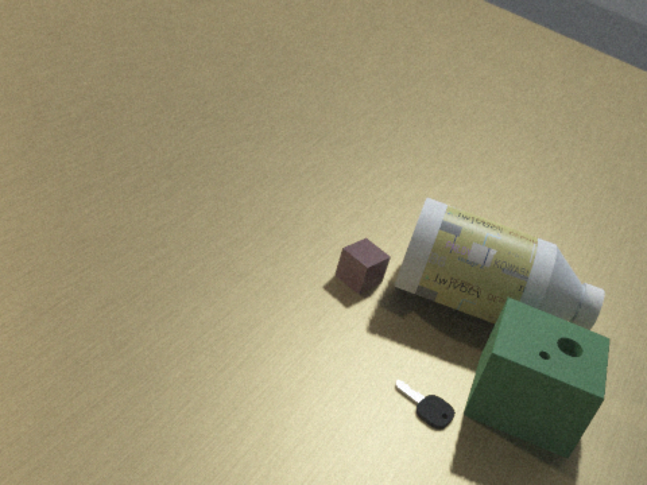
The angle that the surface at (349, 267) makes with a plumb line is 0 deg.
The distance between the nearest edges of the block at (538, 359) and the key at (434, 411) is 0.6 cm.
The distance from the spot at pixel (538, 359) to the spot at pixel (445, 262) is 9.5 cm.
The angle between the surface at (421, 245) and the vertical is 34 deg.
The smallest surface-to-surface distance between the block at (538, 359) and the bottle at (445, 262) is 1.6 cm.
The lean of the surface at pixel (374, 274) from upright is 1 deg.
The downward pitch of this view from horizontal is 36 deg.
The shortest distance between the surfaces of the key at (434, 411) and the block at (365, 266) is 8.0 cm.
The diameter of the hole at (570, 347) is 1.6 cm.
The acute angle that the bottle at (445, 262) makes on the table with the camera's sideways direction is 18 deg.
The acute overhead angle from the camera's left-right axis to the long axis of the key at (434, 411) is 41 deg.
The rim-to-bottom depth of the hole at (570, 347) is 1.1 cm.
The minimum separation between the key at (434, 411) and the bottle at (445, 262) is 7.2 cm.
